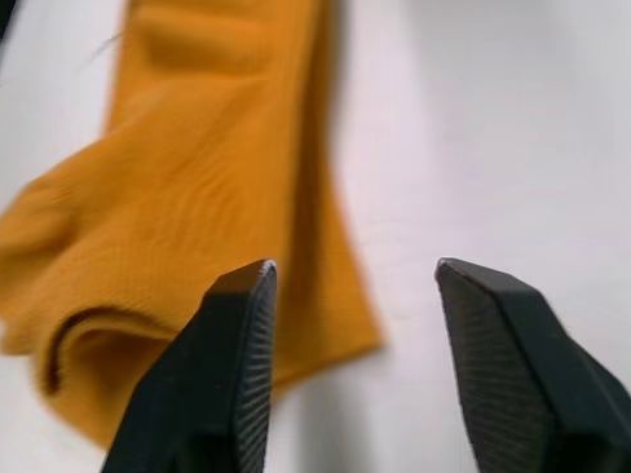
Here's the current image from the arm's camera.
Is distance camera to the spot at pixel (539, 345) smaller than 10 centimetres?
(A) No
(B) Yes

B

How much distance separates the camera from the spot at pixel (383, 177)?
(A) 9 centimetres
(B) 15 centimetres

B

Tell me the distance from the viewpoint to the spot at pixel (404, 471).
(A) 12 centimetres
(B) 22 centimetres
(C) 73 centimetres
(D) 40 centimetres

A

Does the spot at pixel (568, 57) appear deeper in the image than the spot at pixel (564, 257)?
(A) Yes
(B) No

A

